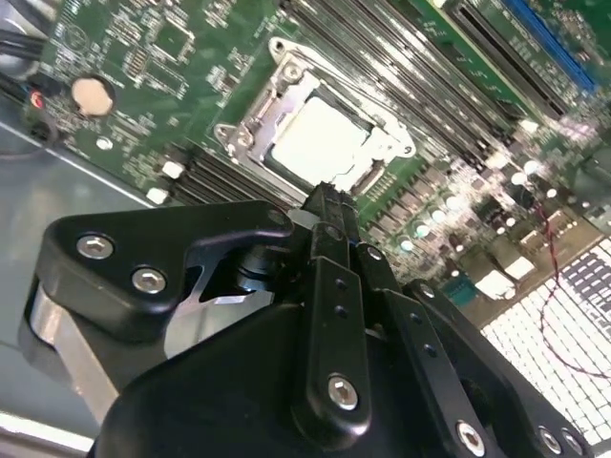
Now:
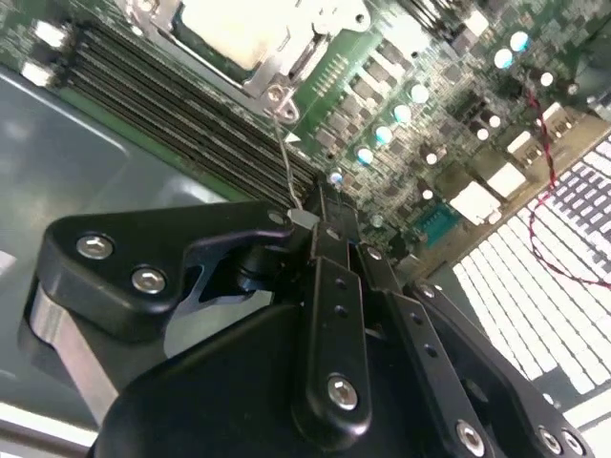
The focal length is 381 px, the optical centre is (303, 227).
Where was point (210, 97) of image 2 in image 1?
[284, 202]
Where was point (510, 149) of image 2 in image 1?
[522, 242]
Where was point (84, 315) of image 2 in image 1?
on the gripper
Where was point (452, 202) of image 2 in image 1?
[476, 284]
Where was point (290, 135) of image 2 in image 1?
hidden
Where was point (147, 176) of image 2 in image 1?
hidden
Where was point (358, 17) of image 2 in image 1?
[407, 148]
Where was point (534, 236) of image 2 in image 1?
[543, 317]
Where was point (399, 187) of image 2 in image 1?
[431, 264]
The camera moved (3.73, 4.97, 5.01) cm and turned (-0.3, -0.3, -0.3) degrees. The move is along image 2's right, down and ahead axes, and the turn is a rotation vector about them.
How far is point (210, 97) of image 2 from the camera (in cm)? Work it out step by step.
In image 1: (284, 202)
Lens distortion: small
With the camera's turn undone = (284, 202) rotated by (0.3, 0.3, 0.3) degrees = (286, 200)
Disparity in y = 200 - 97 = 103 px
Pixels from centre = 200 - 227 = -27 px
Depth = (focal length × move down - pixels from centre × move ahead) / disparity = (381 × 4.97 - (-27) × 5.01) / 103 = (1893.57 - (-135.27)) / 103 = 2028.84 / 103 = 19.7 cm
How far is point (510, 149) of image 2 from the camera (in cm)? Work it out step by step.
In image 1: (522, 242)
Lens distortion: small
With the camera's turn undone = (522, 242) rotated by (0.3, 0.3, 0.3) degrees = (525, 241)
Disparity in y = 241 - 149 = 92 px
Pixels from centre = 241 - 227 = 14 px
Depth = (focal length × move down - pixels from centre × move ahead) / disparity = (381 × 4.97 - 14 × 5.01) / 92 = (1893.57 - 70.14) / 92 = 1823.43 / 92 = 19.8 cm
